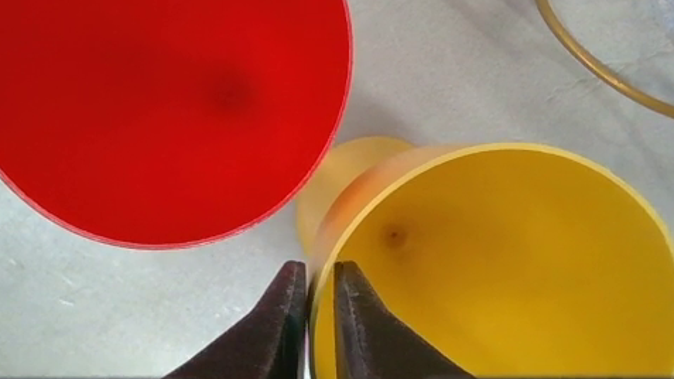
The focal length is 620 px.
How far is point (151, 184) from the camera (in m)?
0.158
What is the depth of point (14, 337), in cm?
30.2
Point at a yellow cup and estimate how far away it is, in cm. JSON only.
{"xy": [512, 249], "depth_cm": 17.0}
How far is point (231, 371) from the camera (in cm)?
8.1
